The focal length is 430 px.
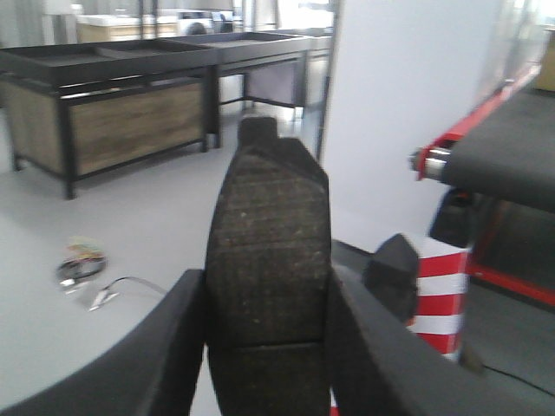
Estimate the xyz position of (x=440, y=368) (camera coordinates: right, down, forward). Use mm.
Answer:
(28, 29, 69)

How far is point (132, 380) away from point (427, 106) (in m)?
1.578

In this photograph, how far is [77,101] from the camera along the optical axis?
227.2cm

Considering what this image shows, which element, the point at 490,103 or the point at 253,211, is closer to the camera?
the point at 253,211

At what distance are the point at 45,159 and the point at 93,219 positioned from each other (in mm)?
545

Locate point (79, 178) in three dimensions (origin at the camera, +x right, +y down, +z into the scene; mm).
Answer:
(-1057, -64, 2419)

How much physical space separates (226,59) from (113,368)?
3116 millimetres

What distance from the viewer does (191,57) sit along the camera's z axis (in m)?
2.744

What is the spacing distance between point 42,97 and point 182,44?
1.088 metres

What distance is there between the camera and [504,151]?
106.1 cm

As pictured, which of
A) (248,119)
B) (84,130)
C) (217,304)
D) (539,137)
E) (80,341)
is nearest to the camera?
(217,304)

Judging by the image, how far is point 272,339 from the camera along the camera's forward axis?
0.361ft

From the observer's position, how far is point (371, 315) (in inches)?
3.46

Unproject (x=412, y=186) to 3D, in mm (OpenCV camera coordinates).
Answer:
(550, -13, 1626)

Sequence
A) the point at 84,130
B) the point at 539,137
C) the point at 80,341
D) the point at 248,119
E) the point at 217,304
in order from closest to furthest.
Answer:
the point at 217,304 < the point at 248,119 < the point at 539,137 < the point at 80,341 < the point at 84,130

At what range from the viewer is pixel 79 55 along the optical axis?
2674 mm

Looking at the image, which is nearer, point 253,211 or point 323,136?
point 253,211

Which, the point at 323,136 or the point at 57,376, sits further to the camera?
the point at 323,136

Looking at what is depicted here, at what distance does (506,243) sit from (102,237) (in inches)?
76.96

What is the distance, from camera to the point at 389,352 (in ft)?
0.241

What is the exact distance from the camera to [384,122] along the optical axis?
1.612m

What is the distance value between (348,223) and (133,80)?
1.538 meters

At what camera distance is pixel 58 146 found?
230.4 cm
